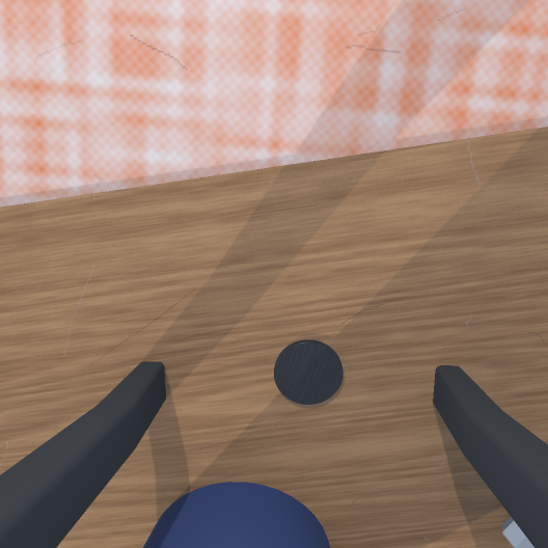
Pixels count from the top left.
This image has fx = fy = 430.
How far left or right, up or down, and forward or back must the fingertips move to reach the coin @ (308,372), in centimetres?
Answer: Right by 0.3 cm, up by 0.4 cm, back by 0.1 cm
